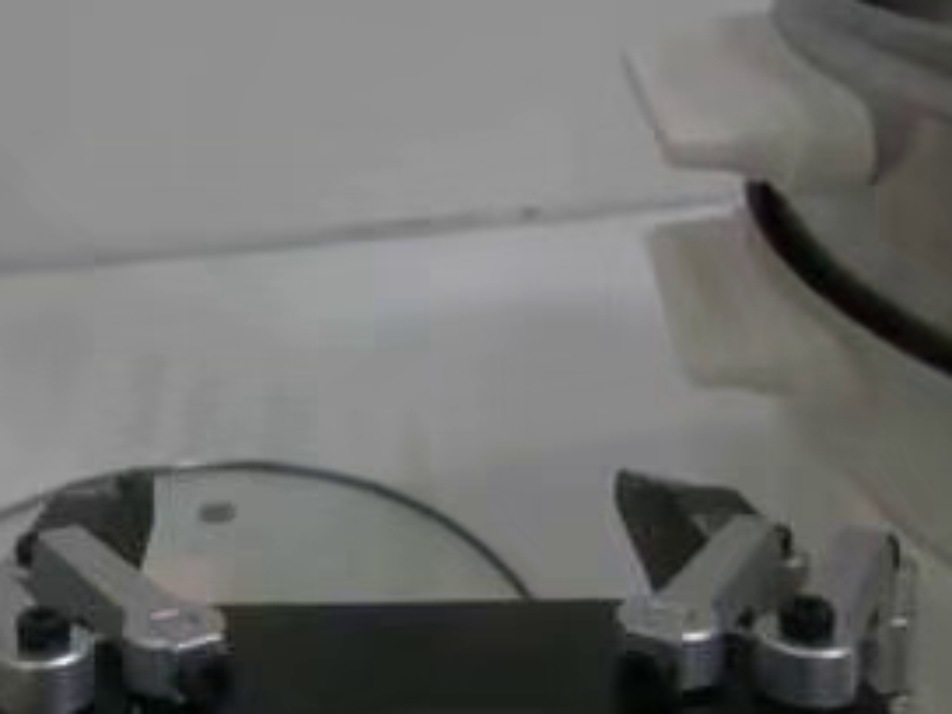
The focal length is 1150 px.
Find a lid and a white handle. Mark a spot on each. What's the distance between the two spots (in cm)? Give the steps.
Lid: at (274, 533), depth: about 44.3 cm
White handle: at (757, 117), depth: about 26.5 cm
Gap in the image plane: about 18.7 cm
Depth gap = 44.3 - 26.5 = 17.8 cm
Distance = sqrt(gap in the image plane^2 + depth gap^2) = sqrt(18.7^2 + 17.8^2) = 25.8 cm
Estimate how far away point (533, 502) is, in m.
0.45
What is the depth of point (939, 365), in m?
0.24
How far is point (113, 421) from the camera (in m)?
0.54
